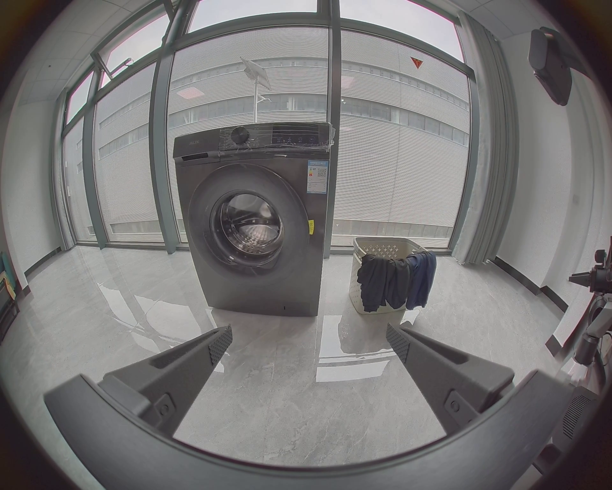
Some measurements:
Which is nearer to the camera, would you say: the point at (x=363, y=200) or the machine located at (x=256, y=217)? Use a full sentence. Of the machine located at (x=256, y=217) and the point at (x=363, y=200), the one nearer the lens is the machine located at (x=256, y=217).
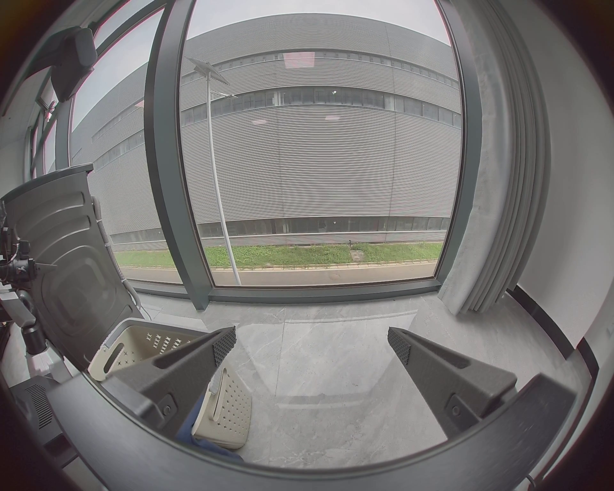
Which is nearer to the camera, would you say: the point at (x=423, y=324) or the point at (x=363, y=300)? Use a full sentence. Of the point at (x=363, y=300) and the point at (x=423, y=324), the one nearer the lens is the point at (x=423, y=324).
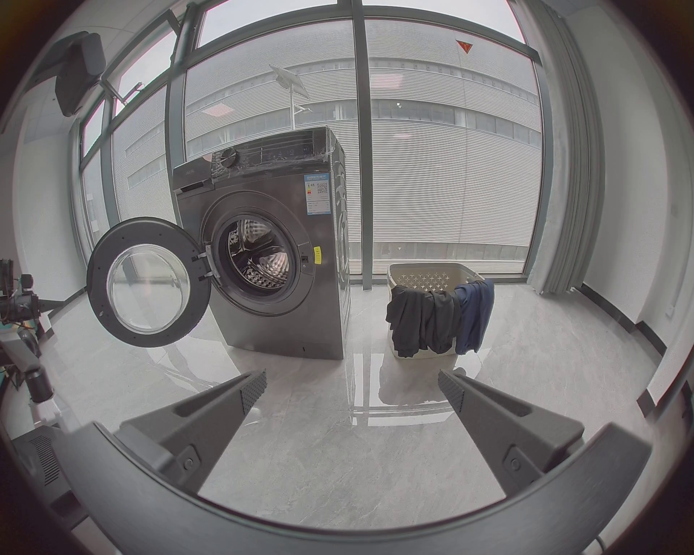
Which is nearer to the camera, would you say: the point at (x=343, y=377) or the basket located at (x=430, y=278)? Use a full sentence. Of the basket located at (x=430, y=278) and the point at (x=343, y=377), the one nearer the lens is the point at (x=343, y=377).
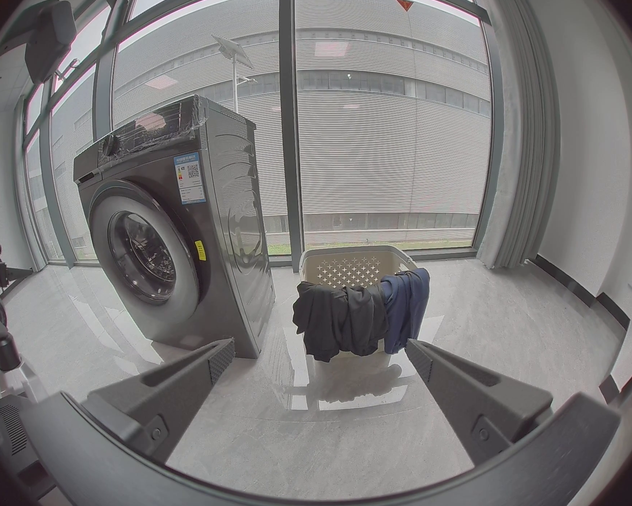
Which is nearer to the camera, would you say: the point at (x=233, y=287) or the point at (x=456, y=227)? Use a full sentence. Of the point at (x=456, y=227) and the point at (x=233, y=287), the one nearer the lens is the point at (x=233, y=287).
